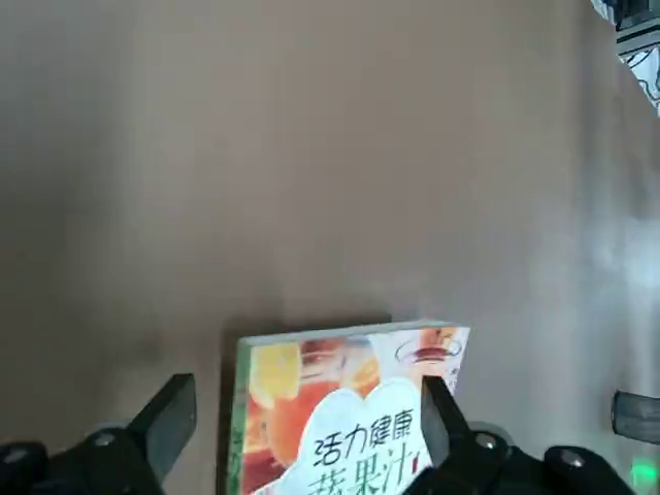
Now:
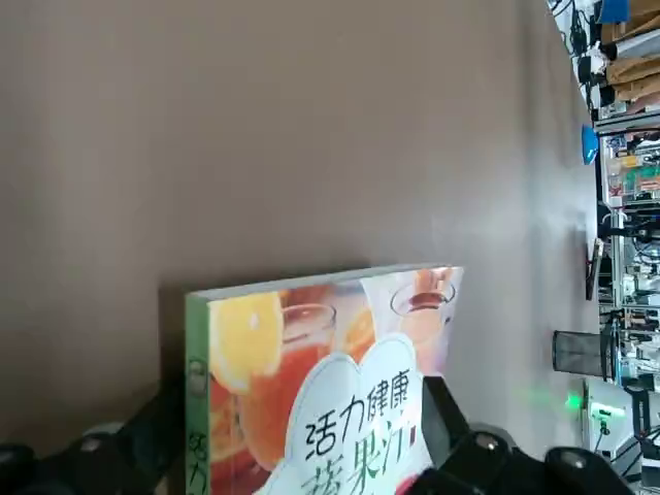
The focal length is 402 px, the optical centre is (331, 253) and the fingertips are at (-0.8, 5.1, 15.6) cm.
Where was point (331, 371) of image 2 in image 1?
[338, 402]
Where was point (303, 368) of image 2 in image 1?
[316, 397]
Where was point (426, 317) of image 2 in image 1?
[431, 367]
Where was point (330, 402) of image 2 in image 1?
[337, 426]
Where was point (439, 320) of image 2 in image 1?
[445, 370]
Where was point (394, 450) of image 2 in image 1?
[395, 474]
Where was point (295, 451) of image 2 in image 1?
[305, 457]
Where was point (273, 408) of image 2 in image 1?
[291, 423]
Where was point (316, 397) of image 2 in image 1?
[325, 420]
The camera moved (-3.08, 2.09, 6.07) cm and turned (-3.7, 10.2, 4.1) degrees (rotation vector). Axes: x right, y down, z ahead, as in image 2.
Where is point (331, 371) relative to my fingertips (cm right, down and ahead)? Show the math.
Same point in image 1: (338, 402)
Lens distortion: small
Without the rotation = (338, 402) rotated by (3.7, -10.2, -4.1) degrees = (276, 376)
Disparity in x = 276 - 331 = -55 px
Pixels from centre = 276 - 331 = -55 px
Depth = (focal length * move right - pixels from centre * move ahead) / disparity = (402 * (-3.08) - (-55) * 6.07) / (-55) = (-1238.16 - (-333.85)) / (-55) = -904.31 / (-55) = 16.4 cm
Right of the camera = (x - centre x) * depth / focal length = (331 - 331) * 16.4 / 402 = 0.0 cm
Down from the camera = (y - centre y) * depth / focal length = (371 - 253) * 16.4 / 402 = 4.8 cm
Offset = (right, down, depth) - fingertips = (0.0, 4.8, 16.4) - (-0.8, 5.1, 15.6) = (0.8, -0.3, 0.8) cm
Would closing now pinch that exact spot? maybe
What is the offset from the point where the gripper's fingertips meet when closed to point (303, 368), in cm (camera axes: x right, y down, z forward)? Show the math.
Same point in image 1: (316, 397)
Lens distortion: small
Without the rotation = (316, 397) rotated by (3.7, -10.2, -4.1) degrees = (254, 374)
Disparity in x = 254 - 303 = -49 px
Pixels from centre = 254 - 331 = -77 px
Depth = (focal length * move right - pixels from centre * move ahead) / disparity = (402 * (-3.08) - (-77) * 6.07) / (-49) = (-1238.16 - (-467.39)) / (-49) = -770.77 / (-49) = 15.7 cm
Right of the camera = (x - centre x) * depth / focal length = (303 - 331) * 15.7 / 402 = -1.1 cm
Down from the camera = (y - centre y) * depth / focal length = (368 - 253) * 15.7 / 402 = 4.5 cm
Offset = (right, down, depth) - fingertips = (-1.1, 4.5, 15.7) - (-0.8, 5.1, 15.6) = (-0.3, -0.6, 0.1) cm
Would closing now pinch that exact spot? yes
